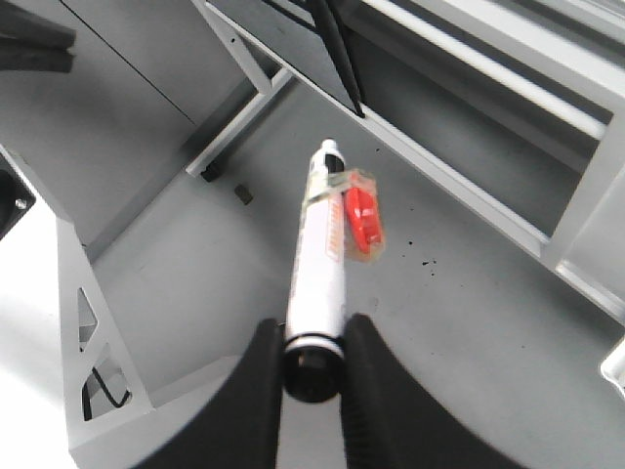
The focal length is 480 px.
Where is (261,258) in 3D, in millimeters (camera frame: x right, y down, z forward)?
(-135, 83, 1164)

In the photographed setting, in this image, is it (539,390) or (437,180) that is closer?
(437,180)

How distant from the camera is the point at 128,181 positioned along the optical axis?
3.831 feet

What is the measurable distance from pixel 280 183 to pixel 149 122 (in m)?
0.335

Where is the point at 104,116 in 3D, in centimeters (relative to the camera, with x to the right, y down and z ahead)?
(-43.8, -22.1, 99.3)

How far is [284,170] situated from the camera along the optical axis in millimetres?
1216

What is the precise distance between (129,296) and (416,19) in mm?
1105

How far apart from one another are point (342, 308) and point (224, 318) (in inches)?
42.41

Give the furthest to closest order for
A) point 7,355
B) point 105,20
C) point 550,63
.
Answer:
point 105,20 → point 7,355 → point 550,63

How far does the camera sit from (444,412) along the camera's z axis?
0.244 feet

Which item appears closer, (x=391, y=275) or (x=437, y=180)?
(x=437, y=180)

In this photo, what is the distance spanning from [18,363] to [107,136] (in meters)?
0.717

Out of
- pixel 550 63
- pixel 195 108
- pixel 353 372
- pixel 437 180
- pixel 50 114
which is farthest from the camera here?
pixel 195 108

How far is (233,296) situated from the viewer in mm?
1158

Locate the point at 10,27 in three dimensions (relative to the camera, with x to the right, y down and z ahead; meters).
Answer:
(-0.110, -0.071, 0.173)

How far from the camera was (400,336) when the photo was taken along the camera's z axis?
997mm

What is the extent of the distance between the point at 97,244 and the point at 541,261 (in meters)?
1.080

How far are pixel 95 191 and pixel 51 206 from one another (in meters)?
0.774

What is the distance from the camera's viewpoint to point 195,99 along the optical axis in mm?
1115

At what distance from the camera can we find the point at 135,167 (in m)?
1.151

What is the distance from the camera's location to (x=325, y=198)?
6.18 inches

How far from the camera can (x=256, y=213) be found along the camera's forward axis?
120.5 cm

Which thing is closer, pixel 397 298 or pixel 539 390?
pixel 539 390
